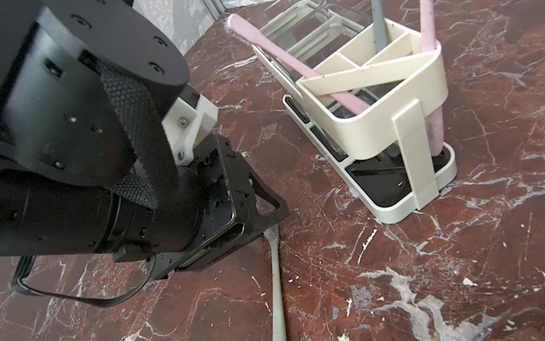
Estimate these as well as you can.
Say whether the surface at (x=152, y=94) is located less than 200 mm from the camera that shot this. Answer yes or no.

yes

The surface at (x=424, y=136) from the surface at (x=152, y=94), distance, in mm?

Around 164 mm, point to point.

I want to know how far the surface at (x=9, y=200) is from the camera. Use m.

Maybe 0.153 m.

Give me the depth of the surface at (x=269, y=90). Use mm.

I'd estimate 483 mm.

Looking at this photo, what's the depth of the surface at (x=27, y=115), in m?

0.134 m from the camera.

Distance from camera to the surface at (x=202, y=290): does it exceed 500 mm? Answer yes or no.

no

